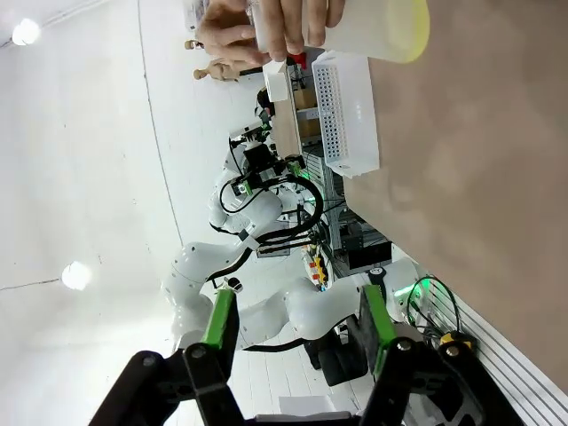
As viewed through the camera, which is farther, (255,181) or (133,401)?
(255,181)

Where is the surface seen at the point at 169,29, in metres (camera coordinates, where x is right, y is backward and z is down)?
(-1.488, -3.417, -2.416)

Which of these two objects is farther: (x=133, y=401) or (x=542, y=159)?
(x=542, y=159)

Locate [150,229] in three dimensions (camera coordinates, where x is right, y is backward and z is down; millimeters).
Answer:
(-1892, -4199, 131)

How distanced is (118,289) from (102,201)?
139.1 centimetres

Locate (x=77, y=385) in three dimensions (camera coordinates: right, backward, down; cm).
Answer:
(-239.8, -279.1, 189.7)

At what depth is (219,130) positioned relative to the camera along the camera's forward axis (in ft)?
13.172

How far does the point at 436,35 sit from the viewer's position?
1.248 feet

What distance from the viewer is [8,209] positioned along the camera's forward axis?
349.2 cm

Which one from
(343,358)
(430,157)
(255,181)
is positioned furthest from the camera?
(343,358)

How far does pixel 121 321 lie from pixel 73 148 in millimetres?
2418

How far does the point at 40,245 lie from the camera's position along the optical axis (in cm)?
380.5

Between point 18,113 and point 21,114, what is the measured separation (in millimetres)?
71

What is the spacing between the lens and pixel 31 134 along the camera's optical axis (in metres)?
3.335

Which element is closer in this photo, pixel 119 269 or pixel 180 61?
pixel 180 61

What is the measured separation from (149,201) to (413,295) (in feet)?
12.894

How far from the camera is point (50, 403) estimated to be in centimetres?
248.4

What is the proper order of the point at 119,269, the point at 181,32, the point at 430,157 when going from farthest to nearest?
the point at 119,269 > the point at 181,32 > the point at 430,157

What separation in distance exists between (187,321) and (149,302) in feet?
12.725

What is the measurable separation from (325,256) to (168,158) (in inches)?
109.27

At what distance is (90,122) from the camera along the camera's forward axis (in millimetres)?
3543

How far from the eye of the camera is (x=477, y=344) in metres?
0.620

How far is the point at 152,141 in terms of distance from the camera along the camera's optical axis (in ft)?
12.605
